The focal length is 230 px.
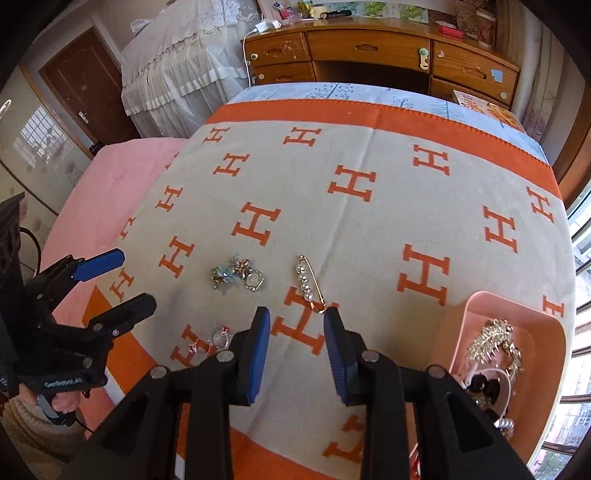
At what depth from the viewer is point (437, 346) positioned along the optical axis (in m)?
0.135

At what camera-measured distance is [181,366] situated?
184mm

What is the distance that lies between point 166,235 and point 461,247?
0.340 m

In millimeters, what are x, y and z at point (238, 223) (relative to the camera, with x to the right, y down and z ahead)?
(-63, -33, 239)

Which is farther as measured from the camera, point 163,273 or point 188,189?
point 188,189

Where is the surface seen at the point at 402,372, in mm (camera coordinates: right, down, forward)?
(40, 45, 71)

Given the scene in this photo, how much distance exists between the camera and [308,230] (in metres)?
0.214

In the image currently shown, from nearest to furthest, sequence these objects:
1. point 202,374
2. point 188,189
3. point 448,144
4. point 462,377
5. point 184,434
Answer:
point 202,374, point 462,377, point 184,434, point 448,144, point 188,189

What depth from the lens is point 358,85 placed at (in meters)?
0.330

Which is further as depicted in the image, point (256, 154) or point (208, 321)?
point (256, 154)

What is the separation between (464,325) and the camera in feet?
0.453

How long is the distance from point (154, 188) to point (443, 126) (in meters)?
0.473

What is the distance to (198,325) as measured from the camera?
19.9 centimetres

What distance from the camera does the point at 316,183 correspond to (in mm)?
237

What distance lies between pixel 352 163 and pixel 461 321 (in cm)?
20.0

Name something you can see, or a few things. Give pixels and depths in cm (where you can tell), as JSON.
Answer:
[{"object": "pink tray", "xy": [465, 307], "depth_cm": 10.8}, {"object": "gold leaf comb", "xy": [491, 342]}]

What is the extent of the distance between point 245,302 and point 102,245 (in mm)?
684

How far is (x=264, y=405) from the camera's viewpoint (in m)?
0.154
